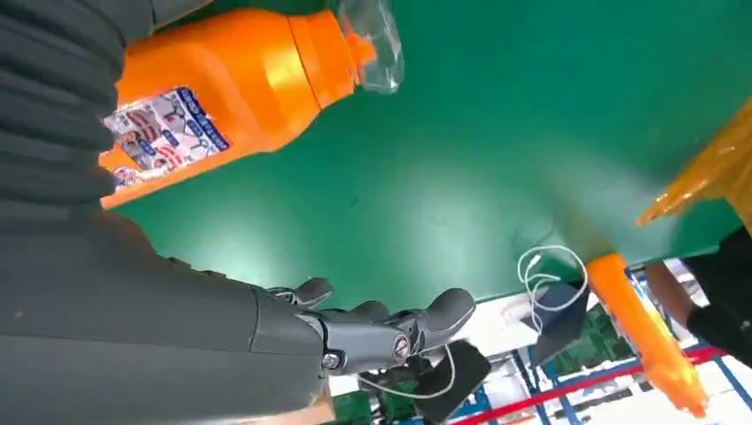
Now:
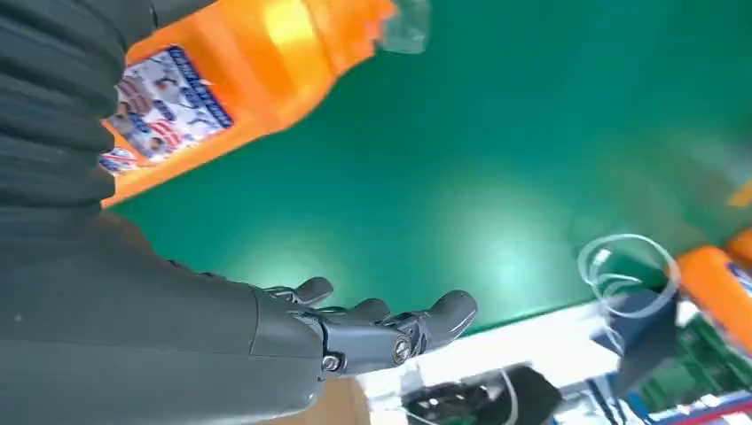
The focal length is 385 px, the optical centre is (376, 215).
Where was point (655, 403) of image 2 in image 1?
[564, 367]
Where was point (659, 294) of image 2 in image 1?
[576, 287]
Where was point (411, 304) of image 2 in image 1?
[376, 293]
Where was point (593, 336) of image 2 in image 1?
[521, 318]
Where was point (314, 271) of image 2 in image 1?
[301, 267]
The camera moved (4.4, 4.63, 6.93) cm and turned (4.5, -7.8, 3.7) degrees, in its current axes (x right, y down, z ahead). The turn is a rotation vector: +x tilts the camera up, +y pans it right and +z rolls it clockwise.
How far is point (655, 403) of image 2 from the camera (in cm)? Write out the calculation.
In image 1: (564, 367)
Lens distortion: small
Corrected for the turn = (564, 367) rotated by (-4.5, 7.8, -3.7) degrees = (655, 402)
Shift in y = 402 - 403 = -1 px, too small to triangulate
Depth by eye ≈ 208.3 cm
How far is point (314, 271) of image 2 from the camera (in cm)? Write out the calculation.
In image 1: (301, 267)
Lens distortion: small
Corrected for the turn = (301, 267) rotated by (-4.5, 7.8, -3.7) degrees = (358, 300)
Shift in x = 358 - 314 = 44 px
Pixels from centre = 358 - 376 = -18 px
Depth = (focal length × move right - pixels from centre × move ahead) / shift = (385 × 4.4 - (-18) × 6.93) / 44 = (1694 - (-124.74)) / 44 = 1818.74 / 44 = 41.3 cm
